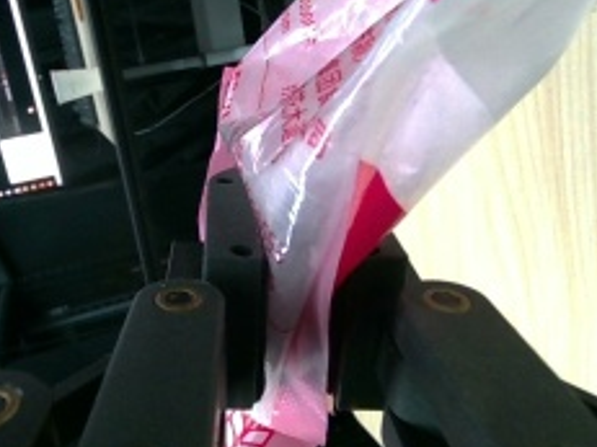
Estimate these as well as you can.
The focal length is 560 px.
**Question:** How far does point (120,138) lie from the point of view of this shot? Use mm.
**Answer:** Its depth is about 1179mm.

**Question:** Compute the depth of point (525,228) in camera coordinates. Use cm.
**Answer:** The camera is 32.1cm from point (525,228).

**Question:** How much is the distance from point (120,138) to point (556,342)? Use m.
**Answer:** Roughly 1.036m.

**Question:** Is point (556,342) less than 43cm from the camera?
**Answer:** yep

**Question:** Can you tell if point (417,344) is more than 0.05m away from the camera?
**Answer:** yep

